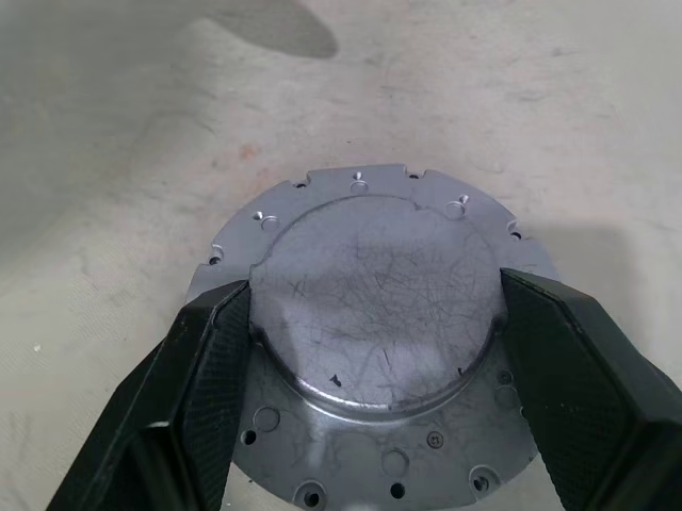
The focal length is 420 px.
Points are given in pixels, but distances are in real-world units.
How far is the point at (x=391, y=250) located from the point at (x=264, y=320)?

3.4 cm

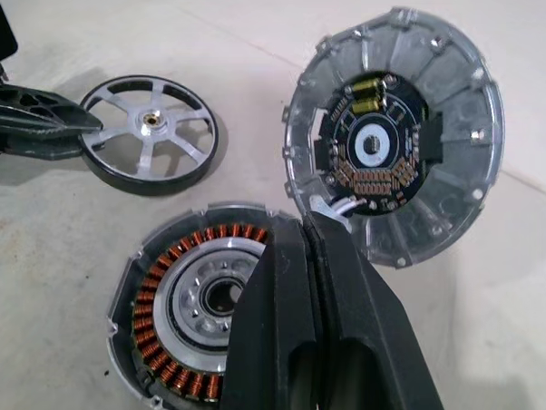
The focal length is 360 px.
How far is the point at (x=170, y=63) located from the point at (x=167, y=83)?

8.4 cm

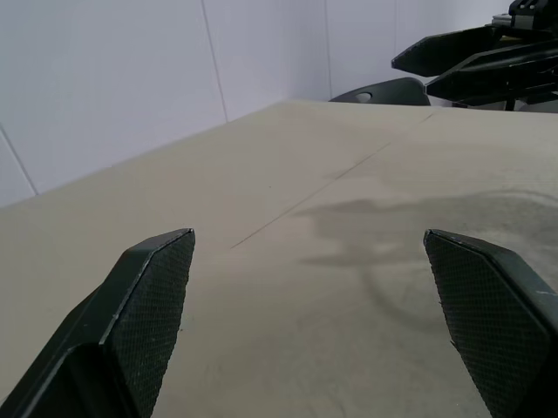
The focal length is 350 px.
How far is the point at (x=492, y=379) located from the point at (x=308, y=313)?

16.7 cm

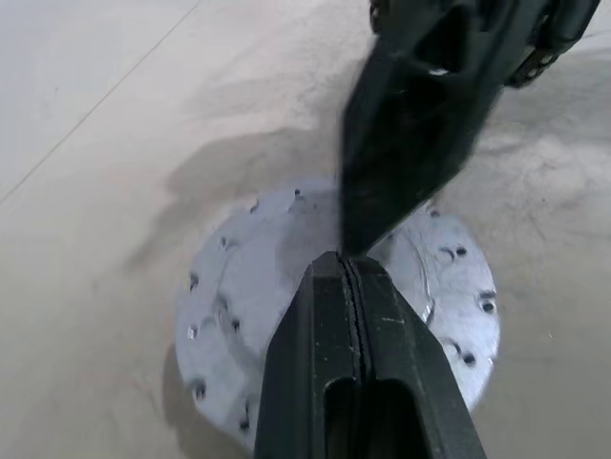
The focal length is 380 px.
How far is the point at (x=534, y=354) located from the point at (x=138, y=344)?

13.2 cm

